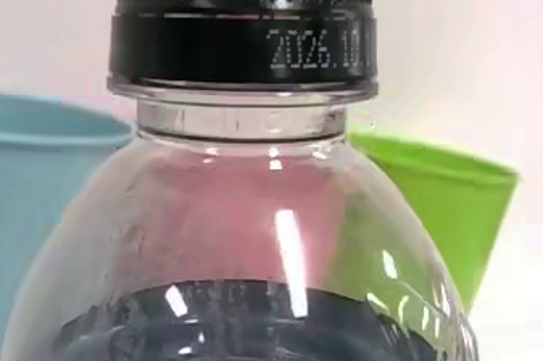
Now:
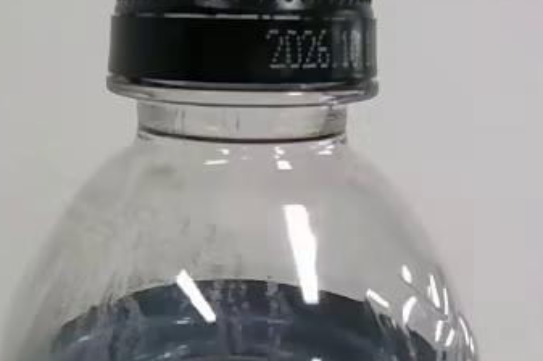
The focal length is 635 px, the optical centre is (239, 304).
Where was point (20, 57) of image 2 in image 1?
out of view
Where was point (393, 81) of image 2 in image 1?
out of view
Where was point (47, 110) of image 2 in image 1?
out of view
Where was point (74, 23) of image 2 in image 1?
out of view
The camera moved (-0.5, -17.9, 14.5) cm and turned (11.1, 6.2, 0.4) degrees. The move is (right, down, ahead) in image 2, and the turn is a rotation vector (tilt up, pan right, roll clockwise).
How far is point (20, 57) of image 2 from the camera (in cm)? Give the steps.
Same point in image 1: out of view, so can't triangulate
Depth by eye: about 29.7 cm
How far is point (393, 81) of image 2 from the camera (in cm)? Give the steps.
Same point in image 1: out of view, so can't triangulate
Depth by eye: about 40.9 cm
